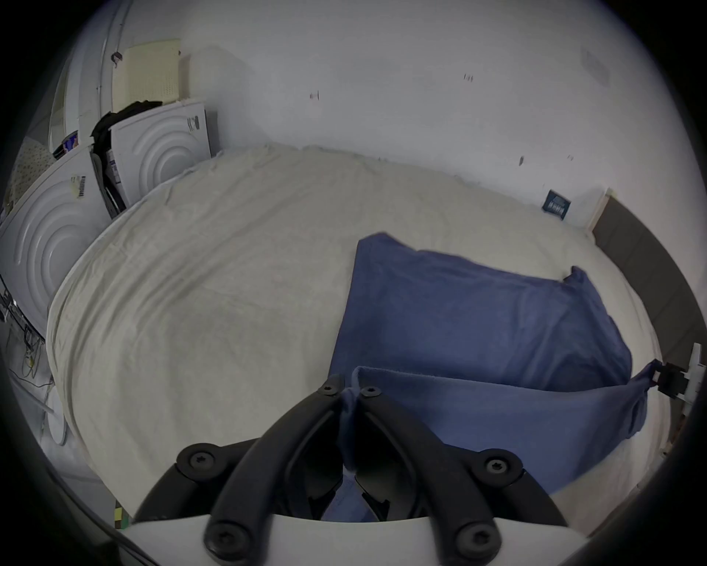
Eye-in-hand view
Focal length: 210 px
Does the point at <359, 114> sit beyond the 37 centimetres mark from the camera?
Yes.
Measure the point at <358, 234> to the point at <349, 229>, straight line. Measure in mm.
21 millimetres.
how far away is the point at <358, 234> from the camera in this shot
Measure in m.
0.322 metres.
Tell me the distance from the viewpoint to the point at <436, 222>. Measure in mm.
380 millimetres.
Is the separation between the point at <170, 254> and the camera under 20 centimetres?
No.
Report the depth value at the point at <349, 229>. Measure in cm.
33.1 centimetres.
